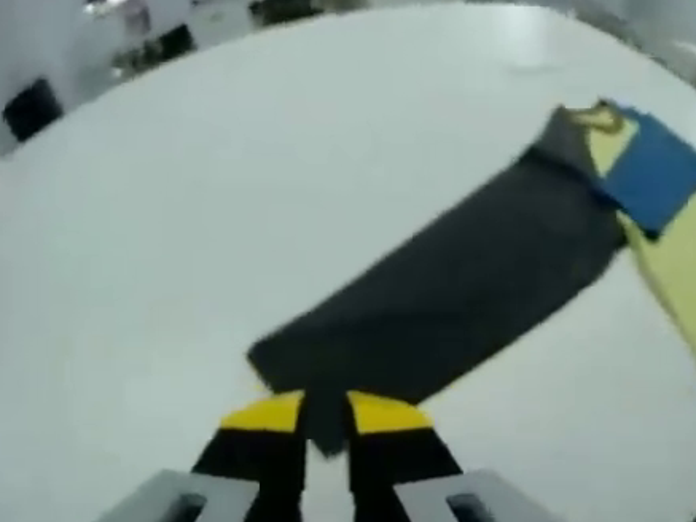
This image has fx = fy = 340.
(1) Pick the nearer of the point at 320,40 and the point at 250,164. Tell me briefly.
Solution: The point at 250,164 is closer to the camera.
(2) I want to know how far the point at 230,218 is from the camera. A rough figure will do. Tell me briefly.
Solution: 29 cm from the camera.
(3) What's the camera depth reading for the point at 526,166? A rough figure will do. Tell me briefly.
Solution: Approximately 29 cm.
(4) How distant is the point at 230,218 from the point at 139,362? A rough figure will do. Tell me briefly.
Solution: It's about 15 cm.
(5) What's the straight distance from the point at 134,215 over to the point at 303,64? A rough figure will do. Tell me briefly.
Solution: Close to 39 cm.
(6) Along the viewing direction, how far away is the point at 134,215? A rough figure will do. Tell me briefly.
Solution: About 32 cm.
(7) From where this photo was taken, how far away is the point at 139,362? A rough figure will do. Tell me briefly.
Solution: Around 21 cm.
(8) Could you estimate how far the point at 303,64 is from the camera? A rough figure will do. Tell me briefly.
Solution: Maybe 52 cm.
